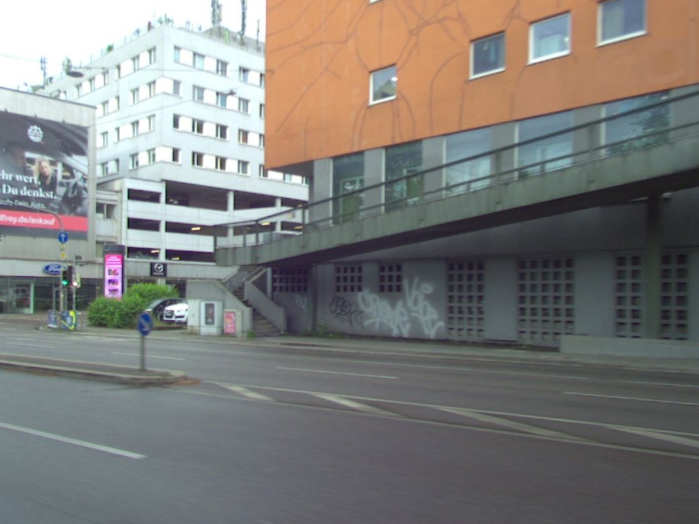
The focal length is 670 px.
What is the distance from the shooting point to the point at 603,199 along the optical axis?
775 inches

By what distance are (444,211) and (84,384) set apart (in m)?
12.8

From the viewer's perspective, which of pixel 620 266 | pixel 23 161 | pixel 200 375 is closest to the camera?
pixel 200 375

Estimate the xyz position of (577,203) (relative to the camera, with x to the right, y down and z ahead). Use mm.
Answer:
(6197, -1538, 19888)

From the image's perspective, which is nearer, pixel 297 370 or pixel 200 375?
pixel 200 375

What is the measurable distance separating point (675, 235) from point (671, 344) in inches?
124

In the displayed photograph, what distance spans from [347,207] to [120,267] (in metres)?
22.2

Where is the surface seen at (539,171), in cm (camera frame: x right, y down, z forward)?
(495, -232, 1904)

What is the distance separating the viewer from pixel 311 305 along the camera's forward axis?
1118 inches

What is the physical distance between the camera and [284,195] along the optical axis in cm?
7669

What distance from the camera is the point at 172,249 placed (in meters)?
64.6

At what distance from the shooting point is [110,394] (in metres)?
9.84

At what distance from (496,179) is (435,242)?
3.11 m

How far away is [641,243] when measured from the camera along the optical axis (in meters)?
20.7

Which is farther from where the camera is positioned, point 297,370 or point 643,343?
point 643,343

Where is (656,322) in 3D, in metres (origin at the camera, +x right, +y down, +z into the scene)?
(8.19, 1.63, 19.73)

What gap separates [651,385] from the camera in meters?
13.0

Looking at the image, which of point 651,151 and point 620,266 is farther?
point 620,266

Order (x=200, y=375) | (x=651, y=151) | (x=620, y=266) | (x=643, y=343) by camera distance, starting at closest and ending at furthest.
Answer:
(x=200, y=375)
(x=651, y=151)
(x=643, y=343)
(x=620, y=266)

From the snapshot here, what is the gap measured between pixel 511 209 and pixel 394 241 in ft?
15.4

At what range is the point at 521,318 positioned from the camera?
2291cm

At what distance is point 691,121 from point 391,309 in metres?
11.2

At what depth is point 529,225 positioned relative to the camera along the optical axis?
22767mm
